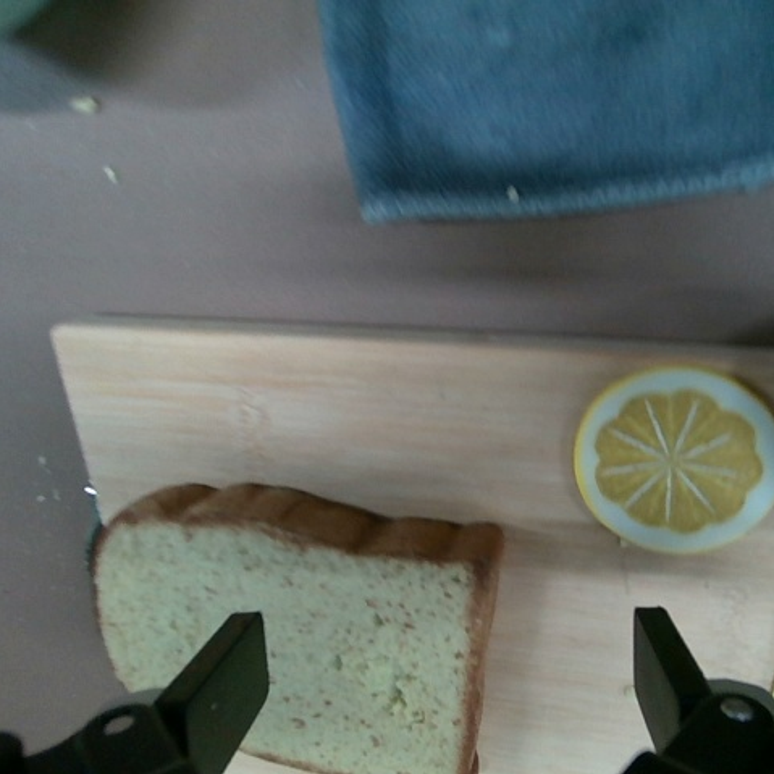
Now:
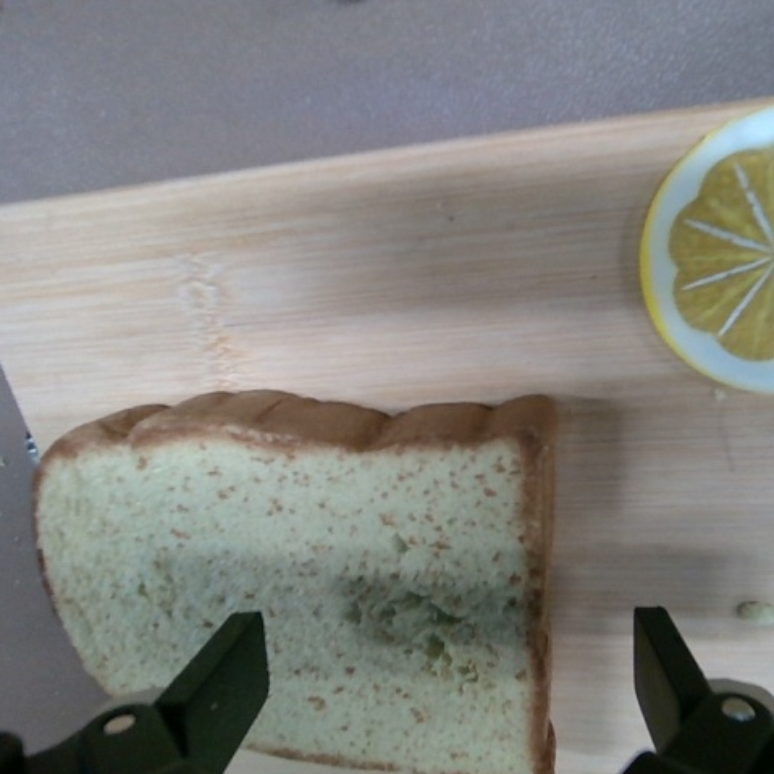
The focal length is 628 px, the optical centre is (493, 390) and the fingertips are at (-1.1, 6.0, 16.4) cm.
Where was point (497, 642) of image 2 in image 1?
[441, 696]
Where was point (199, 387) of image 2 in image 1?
[236, 477]
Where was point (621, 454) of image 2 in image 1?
[549, 571]
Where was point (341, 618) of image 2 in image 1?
[326, 665]
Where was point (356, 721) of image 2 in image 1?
[327, 740]
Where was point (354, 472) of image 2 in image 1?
[350, 567]
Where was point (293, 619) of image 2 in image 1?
[290, 661]
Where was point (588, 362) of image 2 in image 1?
[532, 506]
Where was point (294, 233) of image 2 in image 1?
[325, 385]
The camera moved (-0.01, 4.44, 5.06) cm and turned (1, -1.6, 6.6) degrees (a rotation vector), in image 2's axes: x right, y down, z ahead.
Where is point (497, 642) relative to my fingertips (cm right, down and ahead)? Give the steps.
Match in image 1: (441, 696)
Lens distortion: small
Corrected for the turn = (441, 696) rotated by (-1, 1.6, -6.6) degrees = (495, 712)
Shift in y = 712 - 642 = 70 px
Pixels from centre = 712 - 390 = 322 px
Depth = (focal length * move down - pixels from centre * move ahead) / shift = (628 * 4.44 - 322 * 5.06) / 70 = (2788.32 - 1629.32) / 70 = 1159 / 70 = 16.6 cm
Right of the camera = (x - centre x) * depth / focal length = (497 - 493) * 16.6 / 628 = 0.1 cm
Down from the camera = (y - centre y) * depth / focal length = (642 - 390) * 16.6 / 628 = 6.7 cm
From the fingertips = (right, down, depth) - fingertips = (0.1, 6.7, 16.6) - (-1.1, 6.0, 16.4) = (1.2, 0.7, 0.2) cm
Between the fingers? yes
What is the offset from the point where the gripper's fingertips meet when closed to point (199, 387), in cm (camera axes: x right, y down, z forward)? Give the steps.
Match in image 1: (236, 477)
Lens distortion: small
Corrected for the turn = (236, 477) rotated by (-1, 1.6, -6.6) degrees = (268, 515)
Shift in y = 515 - 387 = 128 px
Pixels from centre = 515 - 390 = 125 px
Depth = (focal length * move down - pixels from centre * move ahead) / shift = (628 * 4.44 - 125 * 5.06) / 128 = (2788.32 - 632.5) / 128 = 2155.82 / 128 = 16.8 cm
Right of the camera = (x - centre x) * depth / focal length = (199 - 493) * 16.8 / 628 = -7.9 cm
Down from the camera = (y - centre y) * depth / focal length = (387 - 390) * 16.8 / 628 = -0.1 cm
From the fingertips = (right, down, depth) - fingertips = (-7.9, -0.1, 16.8) - (-1.1, 6.0, 16.4) = (-6.8, -6.1, 0.4) cm
Between the fingers? no
